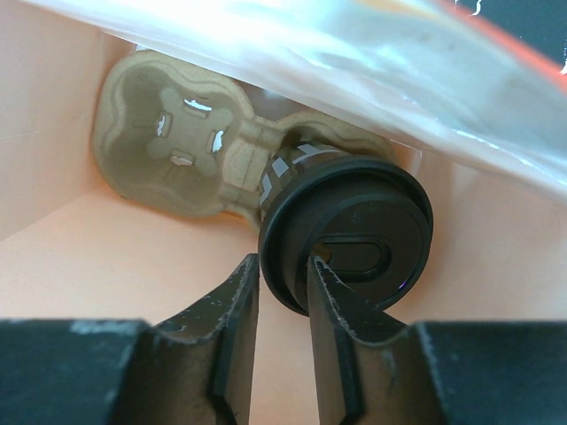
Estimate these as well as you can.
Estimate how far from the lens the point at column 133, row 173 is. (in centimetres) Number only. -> 24.8
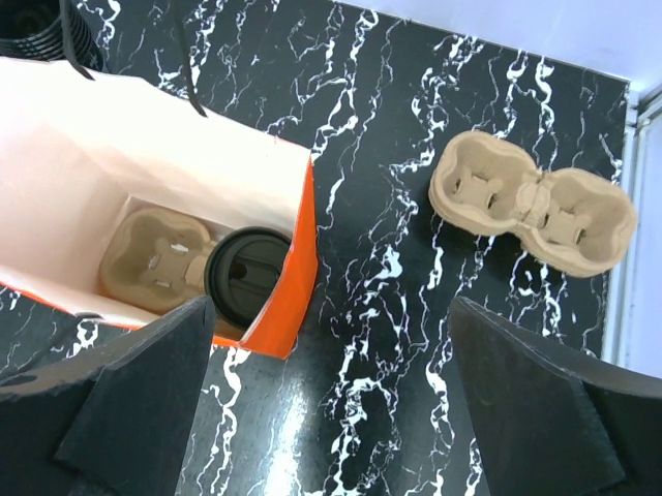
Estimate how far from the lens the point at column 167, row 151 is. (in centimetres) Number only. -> 31.1
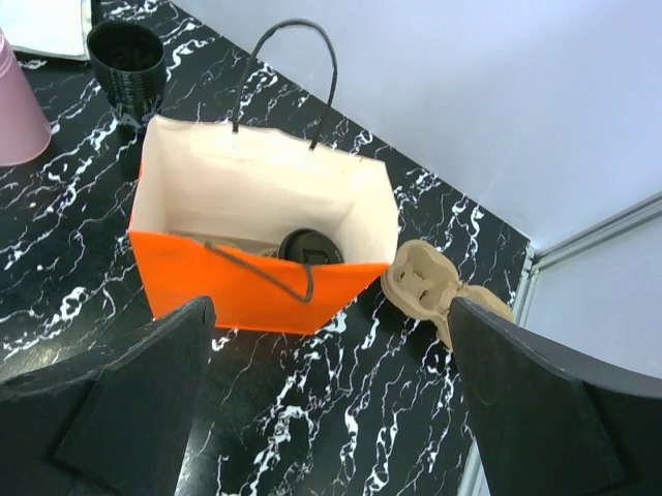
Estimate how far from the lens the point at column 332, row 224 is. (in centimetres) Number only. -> 50.7
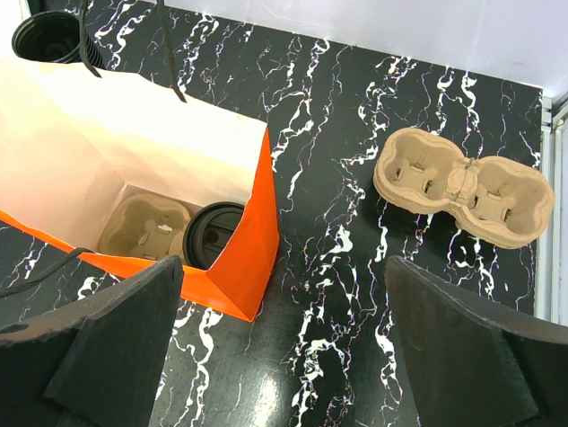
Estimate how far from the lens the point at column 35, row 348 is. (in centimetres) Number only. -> 6.3
